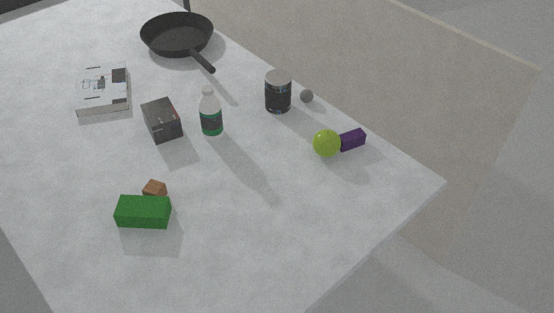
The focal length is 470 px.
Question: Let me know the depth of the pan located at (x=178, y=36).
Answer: 1.58 m

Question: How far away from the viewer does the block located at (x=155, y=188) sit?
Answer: 1.07 m

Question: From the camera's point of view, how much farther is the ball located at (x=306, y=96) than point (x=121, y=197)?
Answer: 0.27 m

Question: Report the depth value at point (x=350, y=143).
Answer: 1.20 m

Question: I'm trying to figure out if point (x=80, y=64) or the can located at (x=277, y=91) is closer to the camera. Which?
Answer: the can located at (x=277, y=91)

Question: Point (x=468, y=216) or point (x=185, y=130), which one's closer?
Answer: point (x=185, y=130)

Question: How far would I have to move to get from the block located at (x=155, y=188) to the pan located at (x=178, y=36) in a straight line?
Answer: 0.70 m

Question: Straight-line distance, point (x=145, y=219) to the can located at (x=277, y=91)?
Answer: 0.48 m

